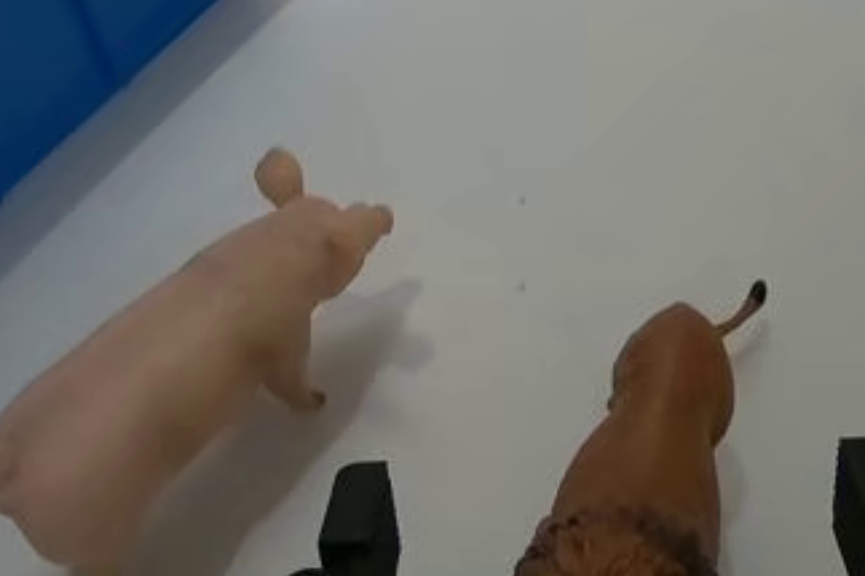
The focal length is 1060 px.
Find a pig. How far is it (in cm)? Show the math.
Location: (116, 419)
Edge pixels: (34, 548), (344, 207)
Span in the image = sqrt((344 - 34)**2 + (548 - 207)**2) = 461 px
Real span ~ 8.2 cm
Depth = focal length * real span / span in the image = 1060 * 8.2 / 461 = 18.9 cm
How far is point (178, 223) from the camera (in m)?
0.262
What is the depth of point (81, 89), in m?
0.275
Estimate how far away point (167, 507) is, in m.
0.216
